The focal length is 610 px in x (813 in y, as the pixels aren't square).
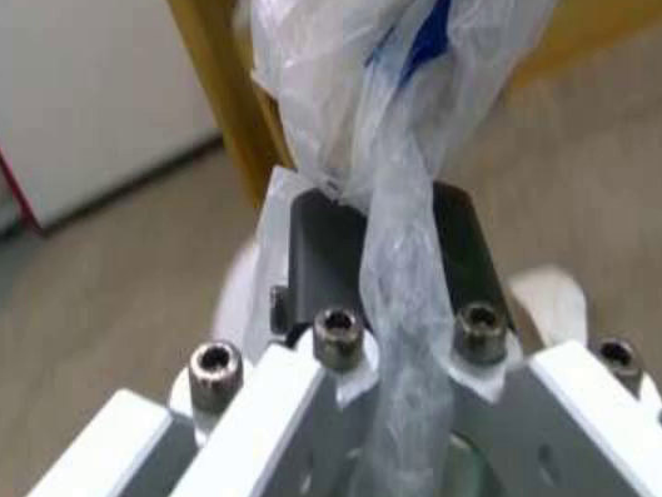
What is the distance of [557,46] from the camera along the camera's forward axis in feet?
4.58

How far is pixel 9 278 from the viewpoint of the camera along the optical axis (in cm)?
221.1

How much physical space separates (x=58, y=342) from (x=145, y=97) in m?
0.70

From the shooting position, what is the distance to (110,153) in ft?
7.00

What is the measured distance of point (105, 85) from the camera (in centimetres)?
203.9

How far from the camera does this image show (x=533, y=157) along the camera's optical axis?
123.2cm

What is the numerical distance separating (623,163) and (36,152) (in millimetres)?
1931

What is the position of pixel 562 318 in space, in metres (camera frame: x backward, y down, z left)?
(-0.849, 0.070, -0.317)

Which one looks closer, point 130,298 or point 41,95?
point 130,298

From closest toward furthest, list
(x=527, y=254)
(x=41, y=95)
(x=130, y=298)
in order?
(x=527, y=254) → (x=130, y=298) → (x=41, y=95)

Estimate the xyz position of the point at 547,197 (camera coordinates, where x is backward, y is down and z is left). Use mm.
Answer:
(-1120, -72, -396)

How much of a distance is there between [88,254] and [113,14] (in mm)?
600

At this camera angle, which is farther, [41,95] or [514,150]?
[41,95]

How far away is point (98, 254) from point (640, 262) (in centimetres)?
159.4

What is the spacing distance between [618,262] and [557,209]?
16.7 centimetres

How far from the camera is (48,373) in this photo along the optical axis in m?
1.56

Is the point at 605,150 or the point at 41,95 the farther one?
the point at 41,95

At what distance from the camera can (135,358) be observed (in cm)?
140.4

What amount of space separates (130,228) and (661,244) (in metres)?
1.58

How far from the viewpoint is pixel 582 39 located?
1.40 meters

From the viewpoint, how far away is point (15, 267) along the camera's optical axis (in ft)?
7.45

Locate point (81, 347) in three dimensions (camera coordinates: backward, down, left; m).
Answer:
(-1.571, 0.188, 0.638)

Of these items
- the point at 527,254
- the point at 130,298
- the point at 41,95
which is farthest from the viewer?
the point at 41,95
